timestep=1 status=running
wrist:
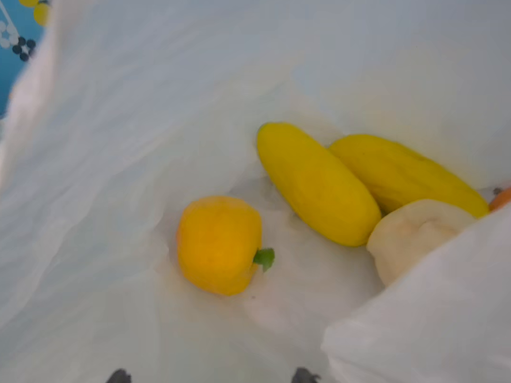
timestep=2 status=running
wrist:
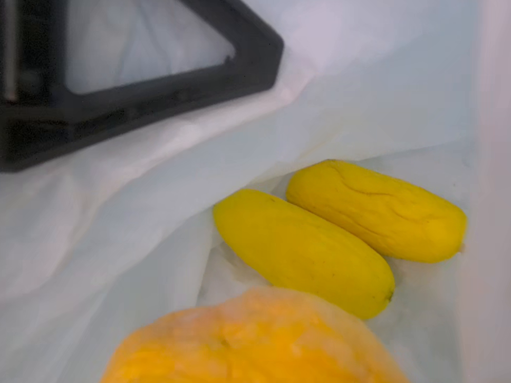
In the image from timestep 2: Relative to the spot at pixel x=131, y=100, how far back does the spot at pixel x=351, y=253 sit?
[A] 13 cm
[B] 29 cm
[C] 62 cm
[A]
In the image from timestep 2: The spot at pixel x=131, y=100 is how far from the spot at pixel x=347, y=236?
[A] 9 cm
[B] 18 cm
[B]
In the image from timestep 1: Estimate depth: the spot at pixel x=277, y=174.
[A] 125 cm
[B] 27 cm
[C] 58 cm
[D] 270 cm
[B]
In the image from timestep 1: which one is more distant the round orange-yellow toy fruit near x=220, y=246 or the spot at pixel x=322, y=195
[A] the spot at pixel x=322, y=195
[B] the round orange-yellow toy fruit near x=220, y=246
[A]
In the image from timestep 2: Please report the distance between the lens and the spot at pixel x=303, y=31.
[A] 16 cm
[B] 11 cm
[B]
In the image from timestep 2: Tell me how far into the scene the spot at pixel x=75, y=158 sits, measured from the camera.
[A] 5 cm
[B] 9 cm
[B]
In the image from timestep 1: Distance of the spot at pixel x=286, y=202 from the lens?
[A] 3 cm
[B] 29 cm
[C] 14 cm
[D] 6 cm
[B]
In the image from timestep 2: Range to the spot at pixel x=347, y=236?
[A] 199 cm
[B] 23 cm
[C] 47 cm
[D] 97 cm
[B]
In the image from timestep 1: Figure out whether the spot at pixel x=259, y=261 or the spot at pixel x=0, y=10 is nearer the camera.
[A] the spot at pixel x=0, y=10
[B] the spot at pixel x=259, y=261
[B]
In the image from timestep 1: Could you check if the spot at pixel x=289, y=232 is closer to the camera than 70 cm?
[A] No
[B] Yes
[B]
